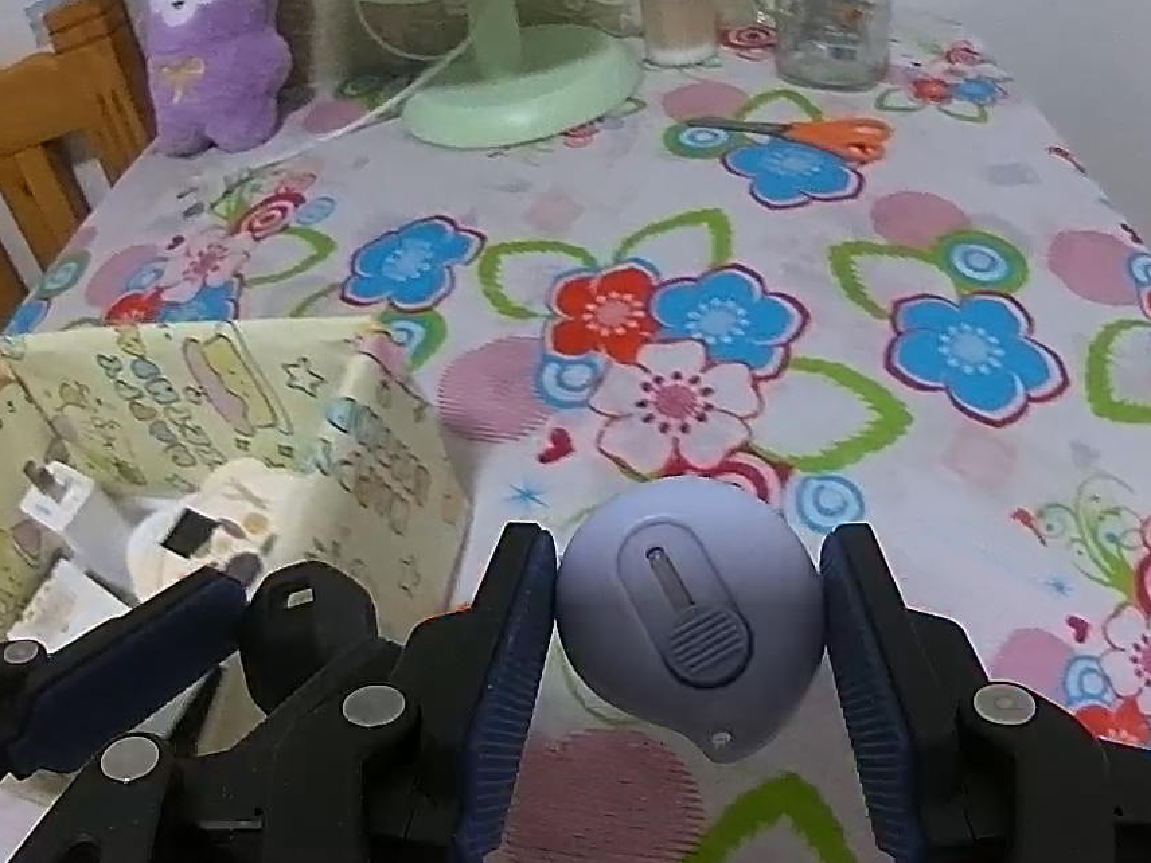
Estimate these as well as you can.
If sunlight bounced off a mirror at the lilac mouse seen at (218,58) and landed on the round purple gadget seen at (689,592), which way in the frame would the reflected light travel, left or right?

Right

Counting pixel rows from the top of the image, which of the round purple gadget seen at (689,592) or the lilac mouse seen at (218,58) has the higher row index?

The round purple gadget

Would placing the lilac mouse seen at (218,58) require less free space than placing the round purple gadget seen at (689,592)?

No

To wedge a folded napkin into the gap between the round purple gadget seen at (689,592) and the lilac mouse seen at (218,58), which side of the lilac mouse seen at (218,58) should it go against, from the camera's view: left or right?

Right

Would you advise leaving a bigger empty area for the lilac mouse seen at (218,58) than for the round purple gadget seen at (689,592) on a desk?

Yes

